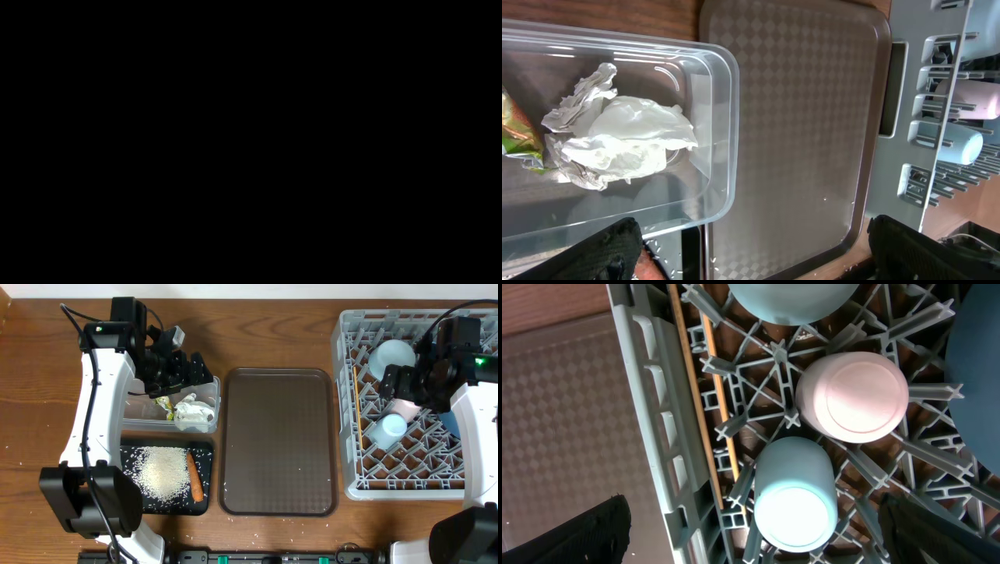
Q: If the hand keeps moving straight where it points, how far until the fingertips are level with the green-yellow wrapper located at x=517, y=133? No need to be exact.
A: 82 mm.
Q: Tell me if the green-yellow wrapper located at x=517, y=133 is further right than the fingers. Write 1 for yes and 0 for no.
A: 0
